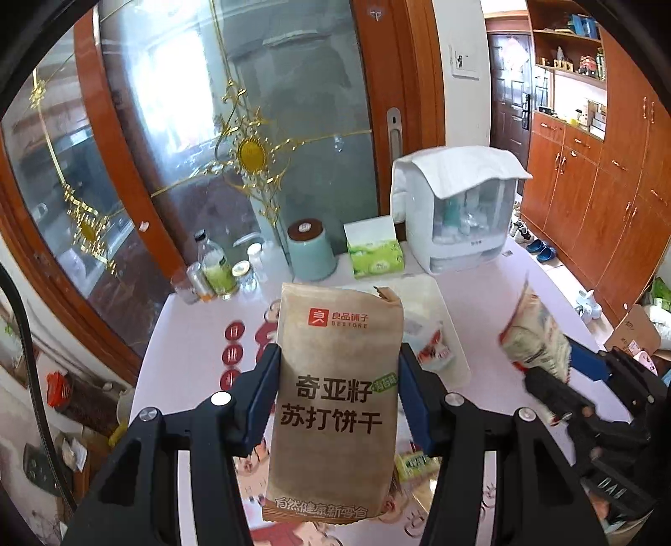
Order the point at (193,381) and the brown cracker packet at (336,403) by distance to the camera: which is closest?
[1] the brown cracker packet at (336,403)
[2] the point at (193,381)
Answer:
1
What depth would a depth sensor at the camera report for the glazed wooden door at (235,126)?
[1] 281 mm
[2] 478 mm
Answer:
2
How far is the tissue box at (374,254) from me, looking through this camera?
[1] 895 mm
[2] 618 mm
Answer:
2
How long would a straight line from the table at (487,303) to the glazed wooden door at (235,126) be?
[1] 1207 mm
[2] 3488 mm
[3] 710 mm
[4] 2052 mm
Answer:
3
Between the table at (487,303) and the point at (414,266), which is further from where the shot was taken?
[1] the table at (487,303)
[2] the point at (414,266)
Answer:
2
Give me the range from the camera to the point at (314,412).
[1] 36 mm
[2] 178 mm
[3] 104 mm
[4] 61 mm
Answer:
3
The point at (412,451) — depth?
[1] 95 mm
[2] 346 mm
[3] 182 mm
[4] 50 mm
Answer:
2
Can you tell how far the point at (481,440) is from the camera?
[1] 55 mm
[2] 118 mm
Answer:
1
